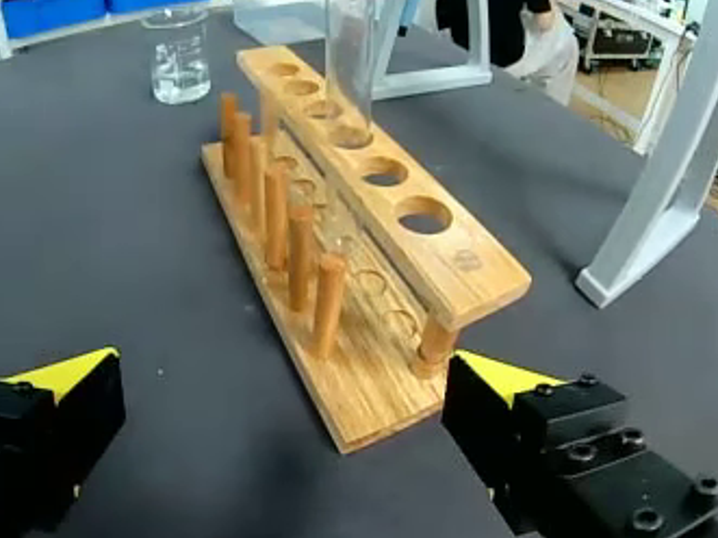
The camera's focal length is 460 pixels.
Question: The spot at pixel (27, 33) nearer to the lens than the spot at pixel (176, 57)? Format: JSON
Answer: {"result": false}

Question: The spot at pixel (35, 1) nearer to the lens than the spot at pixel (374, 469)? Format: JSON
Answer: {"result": false}

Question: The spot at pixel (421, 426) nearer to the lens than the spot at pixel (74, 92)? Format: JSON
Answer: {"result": true}

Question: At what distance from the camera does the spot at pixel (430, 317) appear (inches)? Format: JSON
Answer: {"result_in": 7.0}

